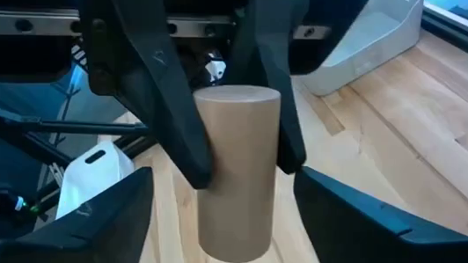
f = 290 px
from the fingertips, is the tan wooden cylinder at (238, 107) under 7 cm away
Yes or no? yes
